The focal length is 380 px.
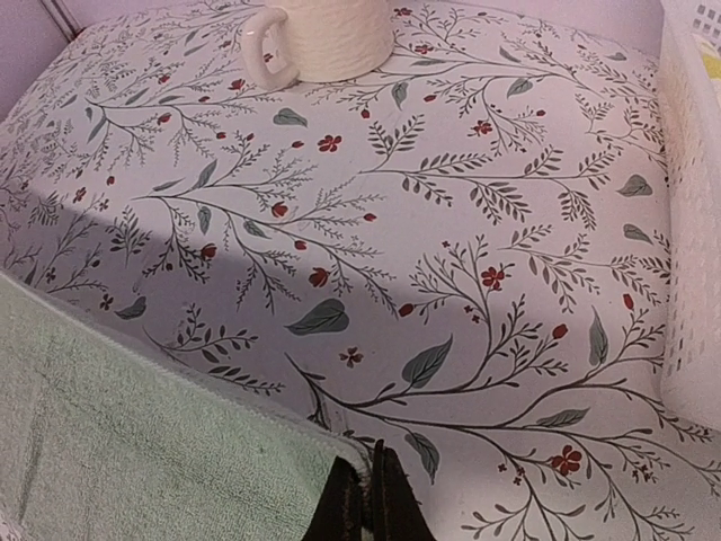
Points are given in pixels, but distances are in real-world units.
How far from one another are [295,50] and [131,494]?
0.317 meters

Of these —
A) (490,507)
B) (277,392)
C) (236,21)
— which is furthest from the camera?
(236,21)

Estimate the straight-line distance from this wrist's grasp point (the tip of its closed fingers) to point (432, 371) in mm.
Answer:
98

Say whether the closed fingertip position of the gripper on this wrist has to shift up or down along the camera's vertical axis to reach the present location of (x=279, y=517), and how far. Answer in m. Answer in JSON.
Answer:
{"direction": "down", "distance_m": 0.067}

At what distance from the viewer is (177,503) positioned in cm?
16.2

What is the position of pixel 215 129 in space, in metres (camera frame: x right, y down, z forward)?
(-0.118, -0.112, 0.281)

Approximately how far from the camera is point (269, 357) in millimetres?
199

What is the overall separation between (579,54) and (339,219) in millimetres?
274

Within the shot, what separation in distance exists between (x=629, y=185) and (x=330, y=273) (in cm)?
20.8

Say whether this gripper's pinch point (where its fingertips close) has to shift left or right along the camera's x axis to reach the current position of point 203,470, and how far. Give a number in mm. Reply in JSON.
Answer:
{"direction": "left", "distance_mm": 83}

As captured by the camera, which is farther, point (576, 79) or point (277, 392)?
point (576, 79)

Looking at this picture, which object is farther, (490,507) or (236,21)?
(236,21)

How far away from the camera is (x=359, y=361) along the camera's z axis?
0.632 ft

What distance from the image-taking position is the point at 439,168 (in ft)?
0.774

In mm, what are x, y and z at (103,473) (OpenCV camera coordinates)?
(-155, 123, 170)

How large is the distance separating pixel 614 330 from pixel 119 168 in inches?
15.18

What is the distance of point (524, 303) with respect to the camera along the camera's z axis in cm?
19.3

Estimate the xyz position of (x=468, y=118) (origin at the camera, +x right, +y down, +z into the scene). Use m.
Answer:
(0.075, -0.106, 0.252)

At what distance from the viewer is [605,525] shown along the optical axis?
0.452 ft

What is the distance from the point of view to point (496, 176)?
0.229 meters

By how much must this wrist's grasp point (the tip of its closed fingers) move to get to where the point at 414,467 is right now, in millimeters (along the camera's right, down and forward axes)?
(23, 43, 74)

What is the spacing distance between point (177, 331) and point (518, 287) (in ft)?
0.653

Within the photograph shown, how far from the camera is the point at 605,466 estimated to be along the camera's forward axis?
0.151 m

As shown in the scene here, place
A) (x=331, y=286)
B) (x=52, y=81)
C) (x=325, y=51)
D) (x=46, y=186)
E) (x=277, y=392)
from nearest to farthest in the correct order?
1. (x=277, y=392)
2. (x=331, y=286)
3. (x=325, y=51)
4. (x=46, y=186)
5. (x=52, y=81)

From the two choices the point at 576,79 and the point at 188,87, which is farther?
the point at 188,87

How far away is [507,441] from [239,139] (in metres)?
0.267

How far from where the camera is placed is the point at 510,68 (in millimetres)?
272
